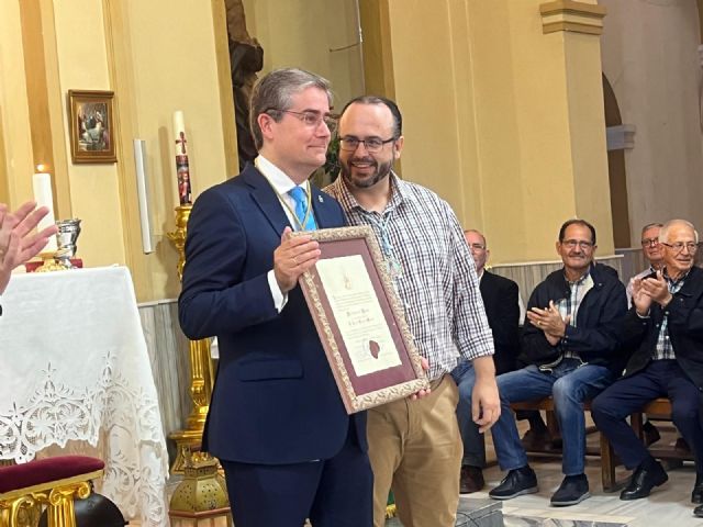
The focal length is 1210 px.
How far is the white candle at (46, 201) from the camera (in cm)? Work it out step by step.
Edge pixels: (40, 172), (49, 252)
Actual size: about 26.5 cm
Apparent size = sqrt((49 - 40)^2 + (252 - 172)^2) = 81 px
Depth = focal length * actual size / apparent size = 1210 * 26.5 / 81 = 395.9 cm
